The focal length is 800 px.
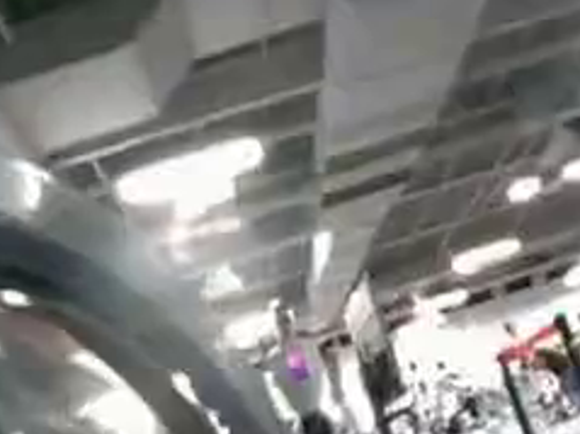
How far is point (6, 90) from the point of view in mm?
5055

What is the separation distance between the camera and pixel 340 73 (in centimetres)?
612.3

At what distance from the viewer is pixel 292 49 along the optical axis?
255.83 inches

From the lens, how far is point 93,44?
502.3 centimetres

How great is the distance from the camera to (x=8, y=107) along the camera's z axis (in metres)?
5.232

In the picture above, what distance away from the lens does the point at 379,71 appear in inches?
245.17
